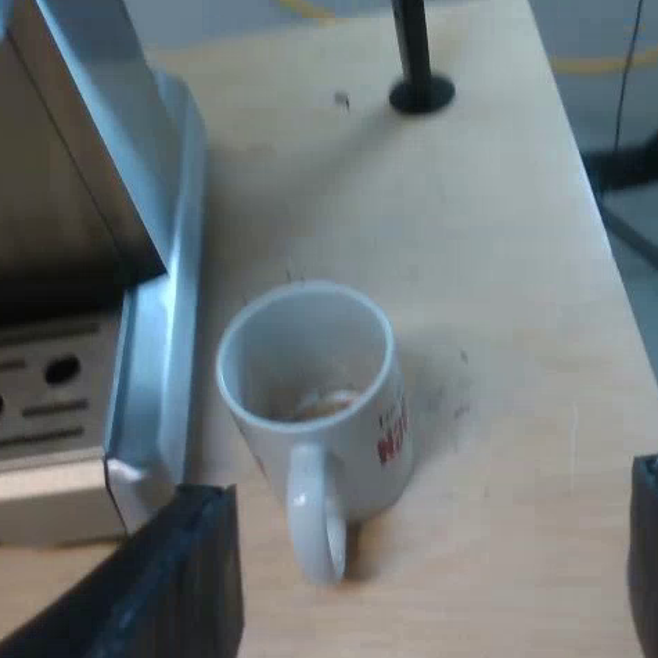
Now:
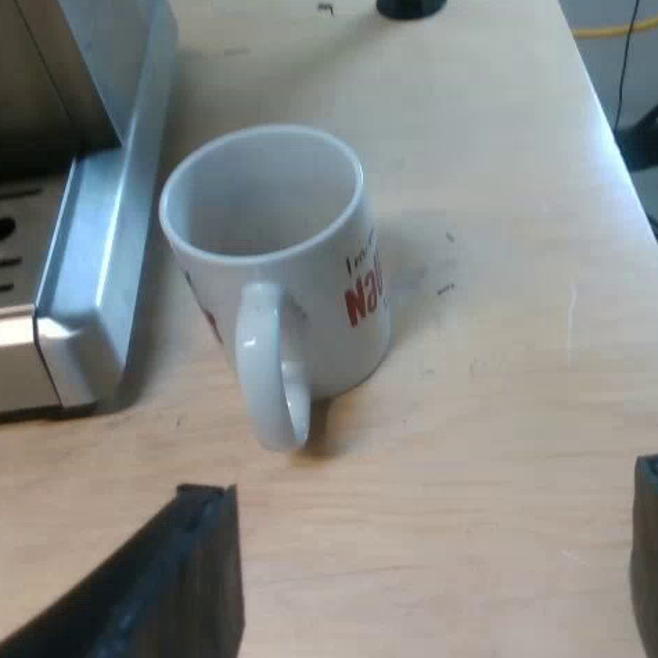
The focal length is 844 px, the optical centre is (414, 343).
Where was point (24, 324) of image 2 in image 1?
[95, 469]
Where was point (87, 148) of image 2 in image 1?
[137, 281]
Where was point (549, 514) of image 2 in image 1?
[557, 639]
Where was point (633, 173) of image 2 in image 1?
[631, 196]
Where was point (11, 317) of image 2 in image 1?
[83, 462]
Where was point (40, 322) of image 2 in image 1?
[110, 465]
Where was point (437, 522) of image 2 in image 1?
[459, 645]
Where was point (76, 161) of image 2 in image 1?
[129, 296]
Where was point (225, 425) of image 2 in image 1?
[268, 546]
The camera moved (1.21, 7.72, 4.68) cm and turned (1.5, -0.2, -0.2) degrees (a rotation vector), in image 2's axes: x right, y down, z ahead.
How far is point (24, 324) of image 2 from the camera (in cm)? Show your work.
Match in image 1: (95, 469)
Lens distortion: small
Without the rotation = (95, 469) rotated by (-1.5, 0.2, 0.2) degrees = (97, 490)
Disparity in y = 490 - 324 = 166 px
Pixels from centre = 490 - 343 = 147 px
Depth = (focal length × move down - pixels from centre × move ahead) / disparity = (844 × 7.72 - 147 × 4.68) / 166 = (6515.68 - 687.96) / 166 = 5827.72 / 166 = 35.1 cm
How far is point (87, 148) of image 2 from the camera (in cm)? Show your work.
Match in image 1: (137, 281)
Lens distortion: small
Without the rotation = (137, 281) rotated by (-1.5, 0.2, 0.2) degrees = (141, 302)
Disparity in y = 302 - 148 = 154 px
Pixels from centre = 302 - 343 = -41 px
Depth = (focal length × move down - pixels from centre × move ahead) / disparity = (844 × 7.72 - (-41) × 4.68) / 154 = (6515.68 - (-191.88)) / 154 = 6707.56 / 154 = 43.6 cm
